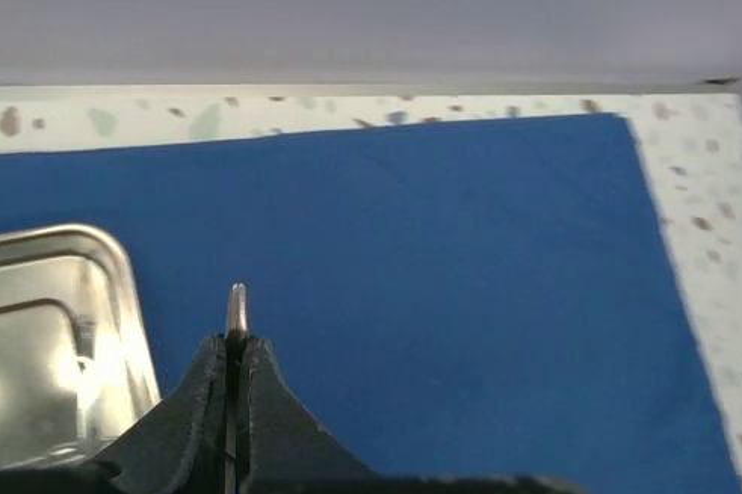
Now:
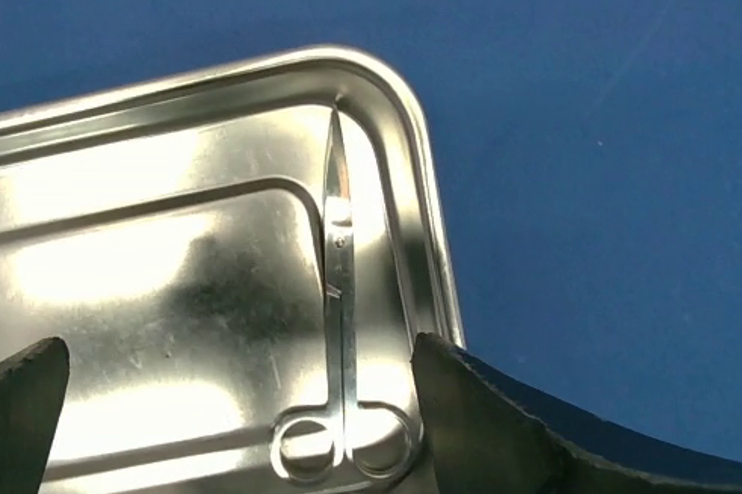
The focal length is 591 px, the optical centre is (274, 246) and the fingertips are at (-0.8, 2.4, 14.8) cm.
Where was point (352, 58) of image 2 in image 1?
[89, 230]
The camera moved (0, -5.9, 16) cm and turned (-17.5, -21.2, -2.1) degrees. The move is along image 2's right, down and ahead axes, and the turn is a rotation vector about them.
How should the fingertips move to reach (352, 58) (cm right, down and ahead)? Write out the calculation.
In image 1: (89, 230)
Lens distortion: small, but the parallax is too slight for a reliable depth
Depth ≈ 17.3 cm
Right of the camera = (x - centre x) × depth / focal length = (352 - 274) × 17.3 / 591 = 2.3 cm
Down from the camera = (y - centre y) × depth / focal length = (58 - 246) × 17.3 / 591 = -5.5 cm
Offset = (right, down, depth) - fingertips = (2.3, -5.5, 17.3) - (-0.8, 2.4, 14.8) = (3.1, -7.9, 2.5) cm
Between the fingers? no
